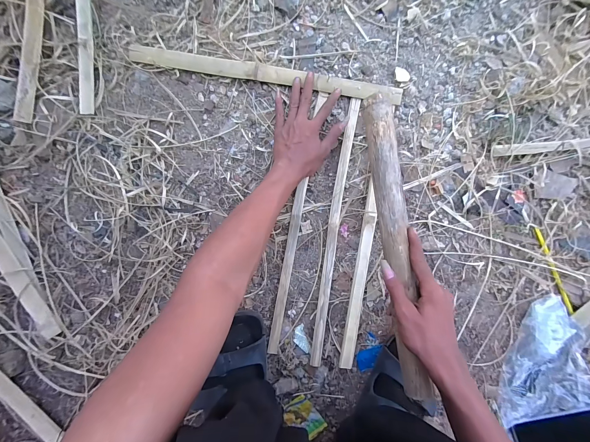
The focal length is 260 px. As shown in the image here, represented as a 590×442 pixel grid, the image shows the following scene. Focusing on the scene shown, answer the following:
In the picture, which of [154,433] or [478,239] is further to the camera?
[478,239]

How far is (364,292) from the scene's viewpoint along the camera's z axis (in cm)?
46.9

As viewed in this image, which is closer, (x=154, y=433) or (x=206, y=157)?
(x=154, y=433)

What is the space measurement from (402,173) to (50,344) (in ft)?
2.315

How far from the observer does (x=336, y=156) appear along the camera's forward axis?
0.478 meters

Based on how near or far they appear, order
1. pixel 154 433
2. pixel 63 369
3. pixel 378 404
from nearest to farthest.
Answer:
pixel 154 433, pixel 378 404, pixel 63 369

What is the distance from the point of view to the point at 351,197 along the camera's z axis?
0.470m

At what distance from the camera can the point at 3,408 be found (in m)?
0.456

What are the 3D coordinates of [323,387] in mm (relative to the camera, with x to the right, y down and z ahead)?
(51, 297, 457)

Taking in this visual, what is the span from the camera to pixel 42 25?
444mm

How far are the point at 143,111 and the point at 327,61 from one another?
0.349 meters

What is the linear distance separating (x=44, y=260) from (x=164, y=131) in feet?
1.051

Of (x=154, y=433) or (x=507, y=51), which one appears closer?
(x=154, y=433)

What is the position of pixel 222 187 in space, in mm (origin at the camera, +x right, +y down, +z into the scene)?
(-135, -62, 479)

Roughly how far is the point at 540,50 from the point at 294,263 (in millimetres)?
569

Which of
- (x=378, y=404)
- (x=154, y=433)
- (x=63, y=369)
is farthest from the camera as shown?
(x=63, y=369)

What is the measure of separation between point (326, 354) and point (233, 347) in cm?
16.6

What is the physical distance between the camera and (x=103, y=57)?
1.532ft

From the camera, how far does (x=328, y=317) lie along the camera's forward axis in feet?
1.555

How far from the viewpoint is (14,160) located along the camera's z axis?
1.549ft

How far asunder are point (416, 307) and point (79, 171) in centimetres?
59.2

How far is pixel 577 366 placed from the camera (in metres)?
0.456

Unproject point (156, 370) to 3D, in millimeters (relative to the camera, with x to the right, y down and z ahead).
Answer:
(-101, 110, 188)
